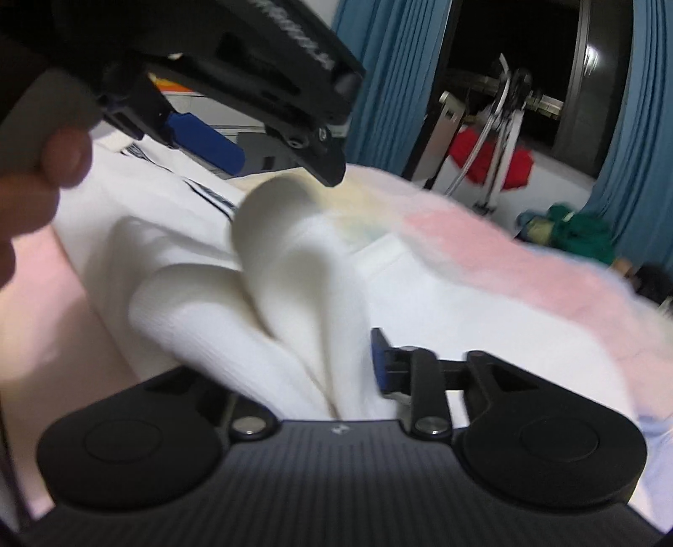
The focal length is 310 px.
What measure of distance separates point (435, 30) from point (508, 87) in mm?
915

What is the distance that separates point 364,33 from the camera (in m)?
1.778

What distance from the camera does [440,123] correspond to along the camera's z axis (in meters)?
1.035

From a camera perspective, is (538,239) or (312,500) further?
(538,239)

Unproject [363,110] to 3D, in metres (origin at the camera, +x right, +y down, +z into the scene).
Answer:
(0.150, -1.038, 1.965)

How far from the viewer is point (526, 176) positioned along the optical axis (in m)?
1.281

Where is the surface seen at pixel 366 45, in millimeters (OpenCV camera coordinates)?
(171, -1515, 1804)

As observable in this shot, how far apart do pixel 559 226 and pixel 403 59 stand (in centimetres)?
140.5

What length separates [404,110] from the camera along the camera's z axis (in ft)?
5.963

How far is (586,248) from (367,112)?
5.209 feet

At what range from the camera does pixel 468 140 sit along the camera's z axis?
4.443 feet

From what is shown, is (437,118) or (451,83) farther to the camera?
(451,83)

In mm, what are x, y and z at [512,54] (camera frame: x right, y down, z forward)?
(1142, -1396, 1515)

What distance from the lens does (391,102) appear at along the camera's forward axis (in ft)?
6.051

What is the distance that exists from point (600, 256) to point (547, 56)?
4.392ft

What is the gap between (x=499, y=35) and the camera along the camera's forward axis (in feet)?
4.972

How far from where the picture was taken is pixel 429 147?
108.9 centimetres

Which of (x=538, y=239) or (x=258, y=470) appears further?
(x=538, y=239)

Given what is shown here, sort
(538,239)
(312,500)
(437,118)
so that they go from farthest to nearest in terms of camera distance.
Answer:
(538,239), (437,118), (312,500)

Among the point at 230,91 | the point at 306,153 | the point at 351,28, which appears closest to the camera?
the point at 230,91

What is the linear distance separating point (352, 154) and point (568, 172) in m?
1.441

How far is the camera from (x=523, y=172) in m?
1.276

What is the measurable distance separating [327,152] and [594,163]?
6.782 ft
